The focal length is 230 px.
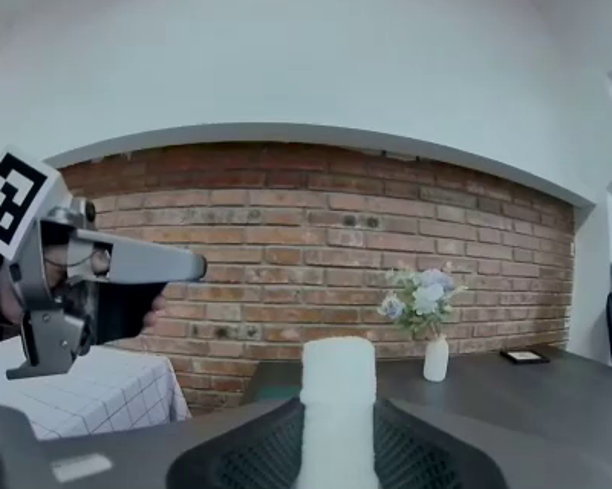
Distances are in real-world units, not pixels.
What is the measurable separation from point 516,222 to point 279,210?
872 mm

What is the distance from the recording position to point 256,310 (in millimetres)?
663

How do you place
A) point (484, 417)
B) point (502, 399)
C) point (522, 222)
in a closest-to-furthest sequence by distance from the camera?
point (484, 417), point (502, 399), point (522, 222)

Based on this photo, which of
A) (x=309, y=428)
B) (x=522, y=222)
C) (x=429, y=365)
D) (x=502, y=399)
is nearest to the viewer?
(x=309, y=428)

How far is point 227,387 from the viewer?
0.63 metres

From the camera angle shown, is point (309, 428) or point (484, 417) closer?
point (309, 428)

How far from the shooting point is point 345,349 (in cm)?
10.0

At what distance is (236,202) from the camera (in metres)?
0.70

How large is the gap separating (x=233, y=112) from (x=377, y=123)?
380mm

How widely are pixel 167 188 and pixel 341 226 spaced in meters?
0.57

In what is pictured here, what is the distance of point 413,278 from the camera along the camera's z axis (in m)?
0.53

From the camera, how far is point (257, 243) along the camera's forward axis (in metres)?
0.69

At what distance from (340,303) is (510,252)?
674mm

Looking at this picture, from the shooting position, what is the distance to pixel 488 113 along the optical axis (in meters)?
0.59

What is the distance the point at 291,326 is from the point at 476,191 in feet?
2.58

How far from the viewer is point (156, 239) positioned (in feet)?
2.28

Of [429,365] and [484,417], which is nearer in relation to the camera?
[484,417]

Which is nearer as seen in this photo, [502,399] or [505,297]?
[502,399]

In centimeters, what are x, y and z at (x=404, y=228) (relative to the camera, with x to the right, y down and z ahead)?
(30.7, -5.7, 68.9)

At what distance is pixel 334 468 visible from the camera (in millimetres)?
74

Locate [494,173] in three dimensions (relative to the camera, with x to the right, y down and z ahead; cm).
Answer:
(64.0, -27.7, 64.8)

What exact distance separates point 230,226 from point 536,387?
970 mm

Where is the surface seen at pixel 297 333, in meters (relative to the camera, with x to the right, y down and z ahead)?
(-0.029, 0.264, 0.654)
